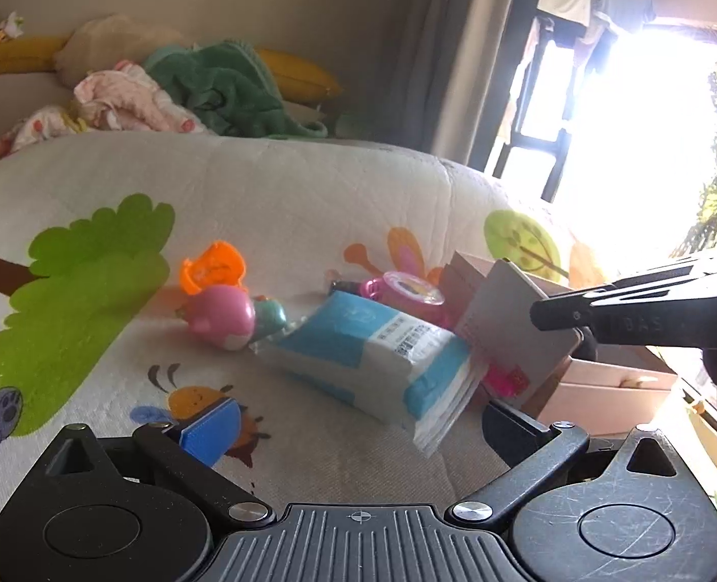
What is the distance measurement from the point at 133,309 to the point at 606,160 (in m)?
2.868

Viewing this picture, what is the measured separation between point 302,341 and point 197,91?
0.804 meters

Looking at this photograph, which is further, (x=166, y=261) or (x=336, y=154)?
(x=336, y=154)

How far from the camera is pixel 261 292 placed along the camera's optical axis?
0.323 m

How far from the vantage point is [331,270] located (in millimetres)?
393

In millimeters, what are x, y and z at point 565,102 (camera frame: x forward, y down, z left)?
(2351, -1470, -1582)

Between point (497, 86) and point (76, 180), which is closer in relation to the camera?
point (76, 180)

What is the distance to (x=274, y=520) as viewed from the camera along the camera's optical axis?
5.9cm

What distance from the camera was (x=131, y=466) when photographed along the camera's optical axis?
0.078 metres

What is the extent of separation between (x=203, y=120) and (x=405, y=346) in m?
0.829

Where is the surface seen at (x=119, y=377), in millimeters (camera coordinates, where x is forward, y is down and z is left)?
(176, 46, 132)

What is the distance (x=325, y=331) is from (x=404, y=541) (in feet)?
0.557

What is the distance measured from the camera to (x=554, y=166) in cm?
251.8

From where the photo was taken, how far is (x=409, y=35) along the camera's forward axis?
886 mm

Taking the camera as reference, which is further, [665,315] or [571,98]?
[571,98]

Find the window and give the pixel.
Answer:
(664, 142)

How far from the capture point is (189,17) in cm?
89.7

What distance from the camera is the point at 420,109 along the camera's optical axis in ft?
2.843
